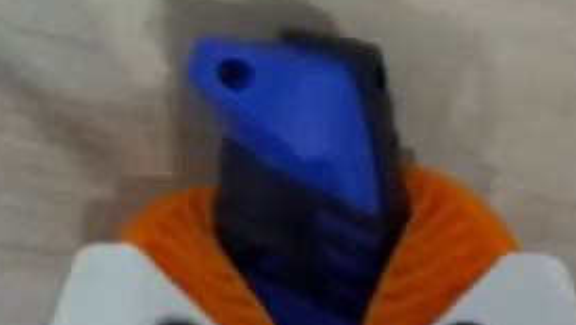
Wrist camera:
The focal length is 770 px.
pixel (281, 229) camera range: 6.5 inches
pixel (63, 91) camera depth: 6.9 inches
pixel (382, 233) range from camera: 6.5 inches
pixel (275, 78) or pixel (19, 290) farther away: pixel (19, 290)
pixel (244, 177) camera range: 6.6 inches
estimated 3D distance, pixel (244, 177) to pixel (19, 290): 2.7 inches
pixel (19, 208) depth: 7.3 inches
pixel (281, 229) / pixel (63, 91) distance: 2.4 inches
